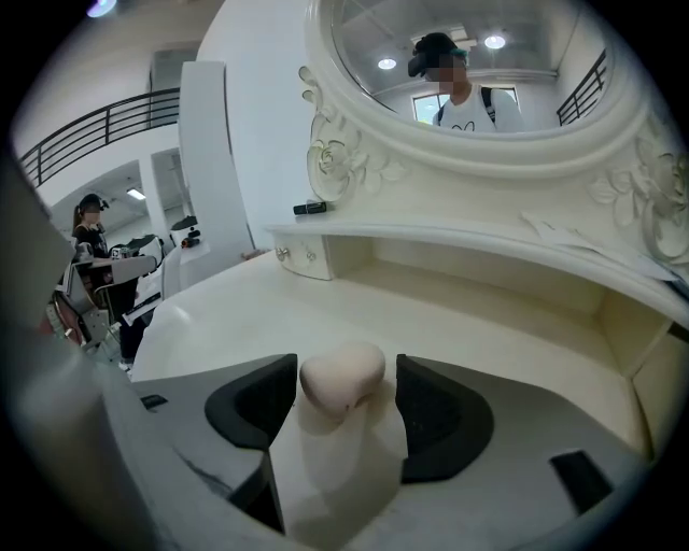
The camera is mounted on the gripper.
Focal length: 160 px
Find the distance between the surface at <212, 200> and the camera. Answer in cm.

around 67.0 centimeters

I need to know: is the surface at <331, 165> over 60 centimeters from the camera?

no

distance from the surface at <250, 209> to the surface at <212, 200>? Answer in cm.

around 21.9 centimeters

